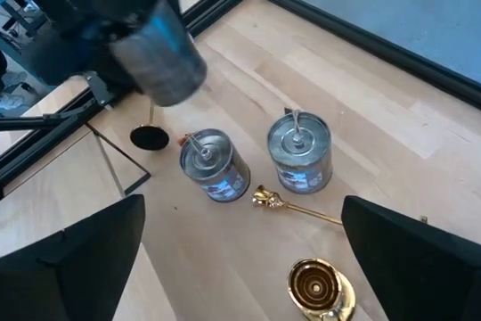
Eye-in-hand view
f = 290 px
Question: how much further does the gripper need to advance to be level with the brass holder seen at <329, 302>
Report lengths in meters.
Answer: roughly 0.142 meters

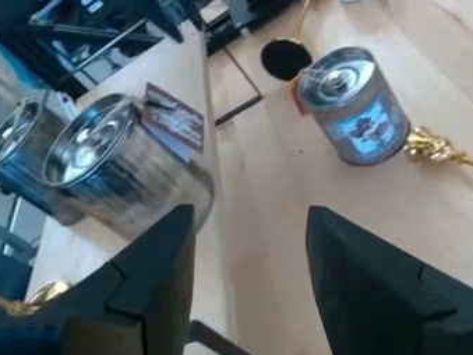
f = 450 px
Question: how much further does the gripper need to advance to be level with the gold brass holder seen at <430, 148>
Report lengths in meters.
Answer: roughly 0.263 meters

